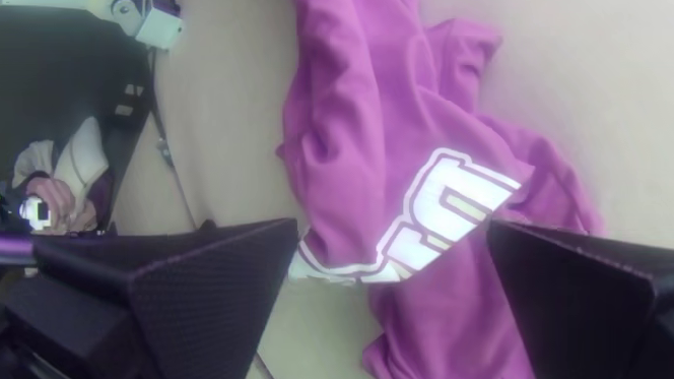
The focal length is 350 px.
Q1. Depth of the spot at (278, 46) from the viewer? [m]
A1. 0.310

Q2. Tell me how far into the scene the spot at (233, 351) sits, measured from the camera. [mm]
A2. 82

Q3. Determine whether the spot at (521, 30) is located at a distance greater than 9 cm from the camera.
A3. yes

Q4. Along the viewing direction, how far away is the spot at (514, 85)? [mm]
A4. 188

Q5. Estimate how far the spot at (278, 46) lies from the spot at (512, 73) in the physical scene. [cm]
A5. 21.6

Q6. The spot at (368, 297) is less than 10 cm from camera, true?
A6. no

